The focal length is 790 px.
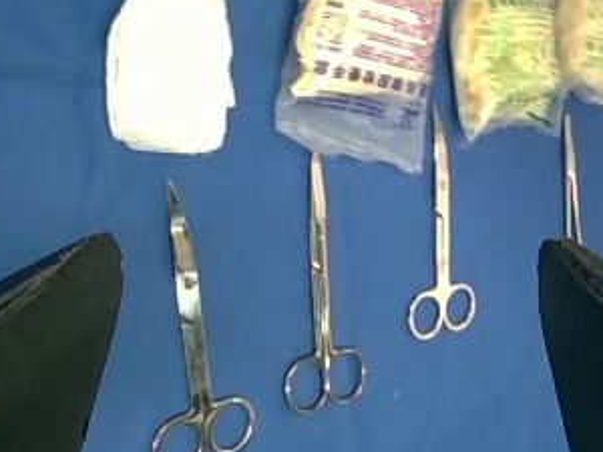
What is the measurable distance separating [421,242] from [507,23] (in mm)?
134

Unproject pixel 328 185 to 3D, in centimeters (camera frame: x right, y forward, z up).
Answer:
(1.4, 40.8, 2.1)

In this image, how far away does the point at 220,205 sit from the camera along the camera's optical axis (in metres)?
0.37

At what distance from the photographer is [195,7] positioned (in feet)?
1.11

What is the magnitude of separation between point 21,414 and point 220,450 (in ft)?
0.94

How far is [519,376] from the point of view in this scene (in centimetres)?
50.9

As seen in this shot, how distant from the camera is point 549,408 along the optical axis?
52.9 cm

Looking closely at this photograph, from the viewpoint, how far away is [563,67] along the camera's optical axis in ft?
1.57

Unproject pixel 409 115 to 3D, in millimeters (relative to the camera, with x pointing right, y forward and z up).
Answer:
(56, 408, 58)

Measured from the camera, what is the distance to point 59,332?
0.402 feet

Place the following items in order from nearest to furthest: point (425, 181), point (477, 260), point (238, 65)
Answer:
1. point (238, 65)
2. point (425, 181)
3. point (477, 260)

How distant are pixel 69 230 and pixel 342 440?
0.19m

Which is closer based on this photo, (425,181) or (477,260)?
(425,181)

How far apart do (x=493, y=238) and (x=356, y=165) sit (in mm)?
119

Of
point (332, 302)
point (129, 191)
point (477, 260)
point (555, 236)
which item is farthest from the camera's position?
point (555, 236)

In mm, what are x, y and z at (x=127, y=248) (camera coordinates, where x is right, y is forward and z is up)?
(-75, 350, -9)

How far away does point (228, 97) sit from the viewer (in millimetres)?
357

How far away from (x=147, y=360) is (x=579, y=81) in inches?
12.15

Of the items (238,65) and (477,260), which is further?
(477,260)

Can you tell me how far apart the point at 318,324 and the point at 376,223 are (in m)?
0.06

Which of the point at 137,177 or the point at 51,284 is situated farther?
the point at 137,177

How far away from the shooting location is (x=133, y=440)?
14.18 inches

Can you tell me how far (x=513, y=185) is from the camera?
491 mm
